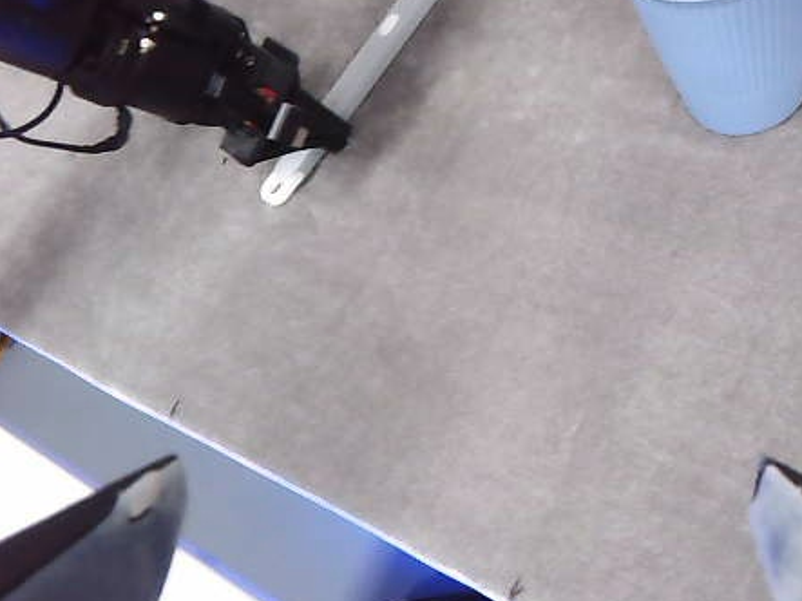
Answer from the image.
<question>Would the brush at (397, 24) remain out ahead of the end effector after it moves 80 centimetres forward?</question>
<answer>no</answer>
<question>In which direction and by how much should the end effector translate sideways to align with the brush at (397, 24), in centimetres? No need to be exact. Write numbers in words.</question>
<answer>left four centimetres</answer>
